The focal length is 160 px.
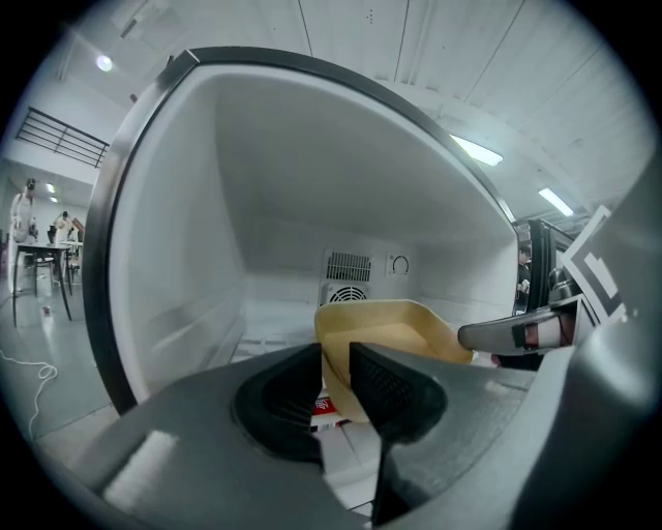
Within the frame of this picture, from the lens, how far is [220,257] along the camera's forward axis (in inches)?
4.24

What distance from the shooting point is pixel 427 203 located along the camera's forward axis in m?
0.133

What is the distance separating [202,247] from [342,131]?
0.337ft

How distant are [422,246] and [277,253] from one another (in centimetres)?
29.4

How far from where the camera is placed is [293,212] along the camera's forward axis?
0.658 feet

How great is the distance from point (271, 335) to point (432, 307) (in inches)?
12.35

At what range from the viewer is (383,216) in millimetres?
187

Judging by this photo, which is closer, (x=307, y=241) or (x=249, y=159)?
(x=249, y=159)

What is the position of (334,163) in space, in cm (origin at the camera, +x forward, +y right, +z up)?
(9.5, 0.1, 7.1)

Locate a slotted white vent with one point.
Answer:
(349, 266)

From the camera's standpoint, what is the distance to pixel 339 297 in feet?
0.869

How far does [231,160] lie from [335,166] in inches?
2.76

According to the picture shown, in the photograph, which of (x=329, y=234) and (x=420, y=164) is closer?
(x=420, y=164)

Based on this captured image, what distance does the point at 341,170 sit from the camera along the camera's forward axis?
0.103 metres

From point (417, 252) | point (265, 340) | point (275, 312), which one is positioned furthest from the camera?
point (417, 252)

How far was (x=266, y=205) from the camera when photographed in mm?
177

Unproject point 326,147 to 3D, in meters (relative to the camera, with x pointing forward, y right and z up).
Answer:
(0.081, -0.004, 0.072)

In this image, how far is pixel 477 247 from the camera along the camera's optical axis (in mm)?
212
